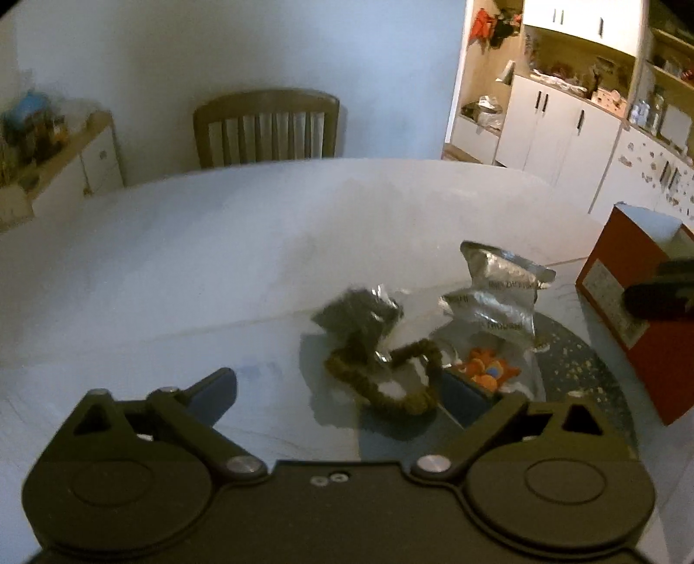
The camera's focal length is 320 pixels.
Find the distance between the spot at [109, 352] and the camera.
That's 20.1 cm.
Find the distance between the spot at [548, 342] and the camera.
That's 24.1 cm.
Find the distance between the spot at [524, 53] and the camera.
That's 164.2 cm.
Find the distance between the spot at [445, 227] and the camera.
That's 35.3 cm.
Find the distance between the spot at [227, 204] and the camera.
That's 35.7 cm.
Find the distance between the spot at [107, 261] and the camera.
That's 27.4 cm.
